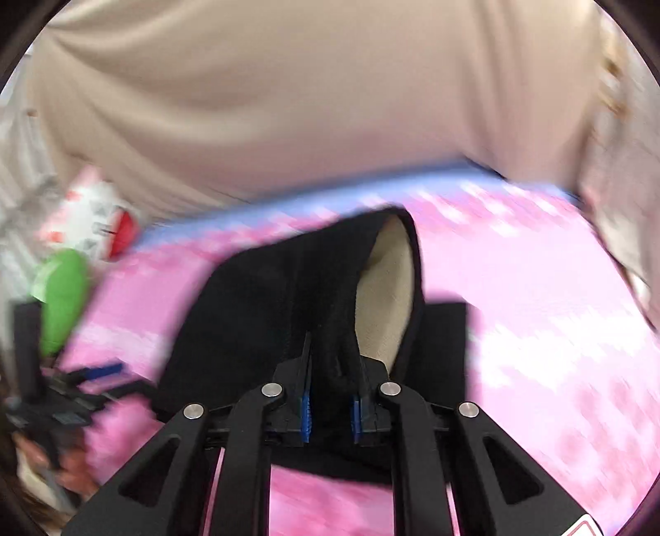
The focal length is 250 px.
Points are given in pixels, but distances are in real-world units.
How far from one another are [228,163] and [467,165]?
1.631ft

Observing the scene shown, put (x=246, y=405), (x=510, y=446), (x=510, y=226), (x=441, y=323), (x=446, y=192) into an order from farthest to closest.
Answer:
1. (x=446, y=192)
2. (x=510, y=226)
3. (x=441, y=323)
4. (x=246, y=405)
5. (x=510, y=446)

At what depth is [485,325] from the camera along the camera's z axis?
0.725 feet

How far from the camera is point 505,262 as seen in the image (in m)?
0.267

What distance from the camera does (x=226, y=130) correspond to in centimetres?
37.4

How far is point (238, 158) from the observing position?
441 mm

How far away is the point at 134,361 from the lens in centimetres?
25.5

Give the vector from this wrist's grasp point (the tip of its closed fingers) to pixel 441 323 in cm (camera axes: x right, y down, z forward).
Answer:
(10.5, 0.5, 9.5)

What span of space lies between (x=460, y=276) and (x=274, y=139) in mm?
387

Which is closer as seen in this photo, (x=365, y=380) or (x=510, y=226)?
(x=365, y=380)

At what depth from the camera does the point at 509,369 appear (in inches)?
7.16

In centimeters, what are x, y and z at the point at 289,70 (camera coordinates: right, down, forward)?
(-6.5, -32.6, 29.2)

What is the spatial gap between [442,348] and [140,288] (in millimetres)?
477

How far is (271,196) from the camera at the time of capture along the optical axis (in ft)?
1.751

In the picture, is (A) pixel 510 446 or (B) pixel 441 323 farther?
(B) pixel 441 323

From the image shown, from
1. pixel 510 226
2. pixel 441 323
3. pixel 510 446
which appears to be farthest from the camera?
pixel 510 226

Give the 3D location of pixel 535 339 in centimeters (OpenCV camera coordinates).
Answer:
(20.7, 6.0, 19.0)

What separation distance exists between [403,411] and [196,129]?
505 mm

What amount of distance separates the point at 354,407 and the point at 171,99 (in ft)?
1.685

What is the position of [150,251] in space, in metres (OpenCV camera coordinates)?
(-0.401, -0.062, 0.459)

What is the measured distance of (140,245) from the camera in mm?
509

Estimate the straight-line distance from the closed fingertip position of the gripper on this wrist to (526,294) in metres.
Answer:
0.245

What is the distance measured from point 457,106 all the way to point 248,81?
363 millimetres

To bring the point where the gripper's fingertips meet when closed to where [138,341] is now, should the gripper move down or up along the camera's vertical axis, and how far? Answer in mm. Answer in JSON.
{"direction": "down", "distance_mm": 51}

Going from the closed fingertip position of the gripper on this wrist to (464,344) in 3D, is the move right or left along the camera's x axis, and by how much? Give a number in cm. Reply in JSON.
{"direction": "right", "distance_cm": 12.2}

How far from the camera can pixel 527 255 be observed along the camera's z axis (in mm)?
264

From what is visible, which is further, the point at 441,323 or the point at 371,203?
the point at 371,203
